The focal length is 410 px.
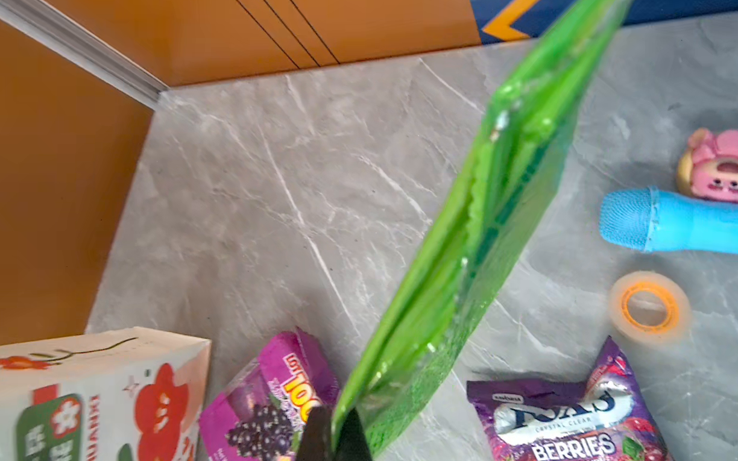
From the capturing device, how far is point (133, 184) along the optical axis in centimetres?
69.2

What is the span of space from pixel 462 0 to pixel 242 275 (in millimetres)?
410

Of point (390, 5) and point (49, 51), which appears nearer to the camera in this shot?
point (390, 5)

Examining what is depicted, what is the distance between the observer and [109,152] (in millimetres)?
695

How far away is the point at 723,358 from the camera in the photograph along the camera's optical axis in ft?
1.09

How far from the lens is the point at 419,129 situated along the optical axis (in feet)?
1.57

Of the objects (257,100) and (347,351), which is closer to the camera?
(347,351)

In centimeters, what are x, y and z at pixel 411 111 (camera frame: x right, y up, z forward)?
(4.9, 13.8, 49.0)

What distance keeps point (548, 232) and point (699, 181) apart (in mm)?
113

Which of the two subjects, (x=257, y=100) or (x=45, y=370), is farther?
(x=257, y=100)

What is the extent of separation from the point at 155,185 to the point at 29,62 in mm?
254

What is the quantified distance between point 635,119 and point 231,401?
467 mm

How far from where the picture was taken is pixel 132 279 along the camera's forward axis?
0.63 m

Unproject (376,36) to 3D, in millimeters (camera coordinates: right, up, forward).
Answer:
(8, 236, 508)

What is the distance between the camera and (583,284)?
37.8cm

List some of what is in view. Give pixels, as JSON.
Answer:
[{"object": "large green chips bag", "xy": [488, 220]}]

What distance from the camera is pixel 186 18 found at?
1.763ft

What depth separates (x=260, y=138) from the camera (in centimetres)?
58.6
